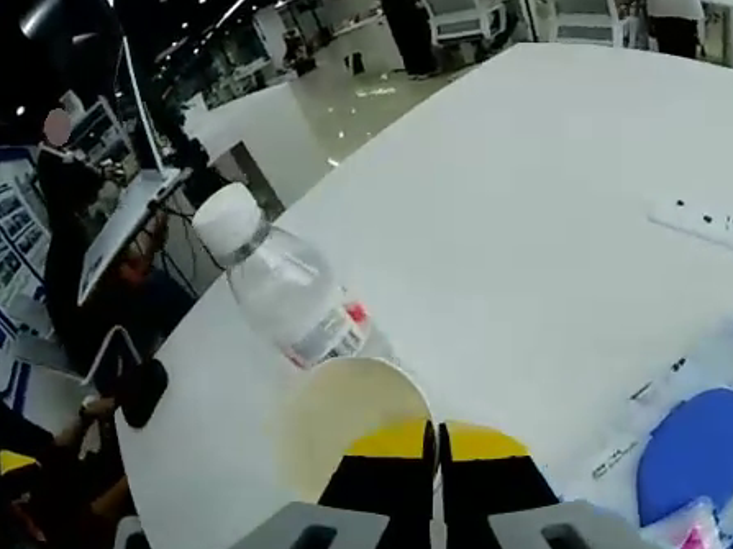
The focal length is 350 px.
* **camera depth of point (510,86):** 525 mm
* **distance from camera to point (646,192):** 250 mm
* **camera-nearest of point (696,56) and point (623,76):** Point (623,76)
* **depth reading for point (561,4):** 1377 mm
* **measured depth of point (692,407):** 122 mm
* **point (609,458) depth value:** 136 mm
